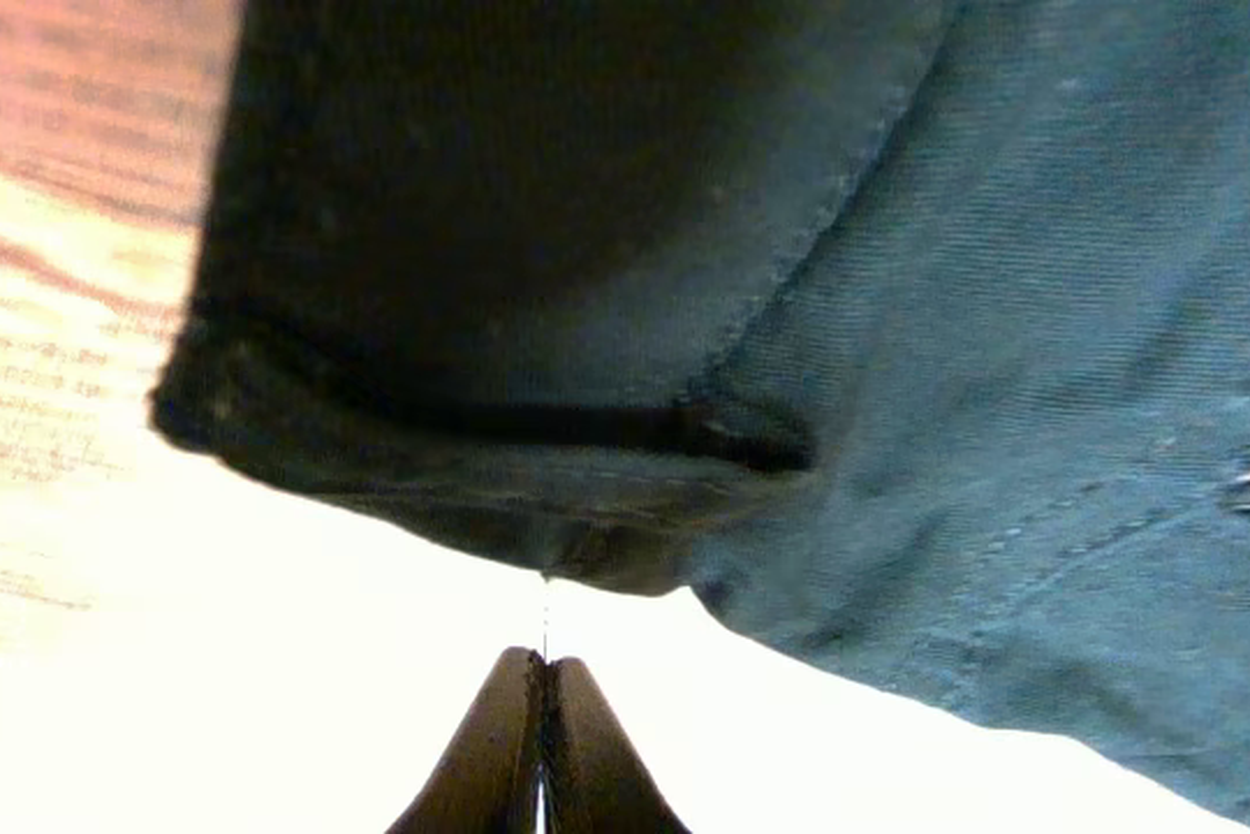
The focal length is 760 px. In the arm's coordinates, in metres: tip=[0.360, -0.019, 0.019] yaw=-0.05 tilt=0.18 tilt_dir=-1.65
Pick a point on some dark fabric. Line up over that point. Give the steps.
Dark fabric: at (753, 302)
Going straight down, the gripper lands at: (543, 519)
Error right in the image ≈ 0.027 m
Error up in the image ≈ 0.036 m
Image right, in the arm's axes = (cos(yaw), sin(yaw)) = (cos(-0.05), sin(-0.05)) = (0.999, -0.050)
Image up, in the arm's axes = (-sin(yaw), cos(yaw)) = (0.050, 0.999)
Move = error right · image right + error up · image up = 0.027 · (0.999, -0.050) + 0.036 · (0.050, 0.999) = (0.029, 0.035) m
Goal = tip + move = (0.360, -0.019) + (0.029, 0.035) = (0.389, 0.016) m
Distance to move = √(0.029² + 0.035²) = 0.045 m
Lined up to begin with (within 0.02 m)? 0.045 ≥ 0.02, so no
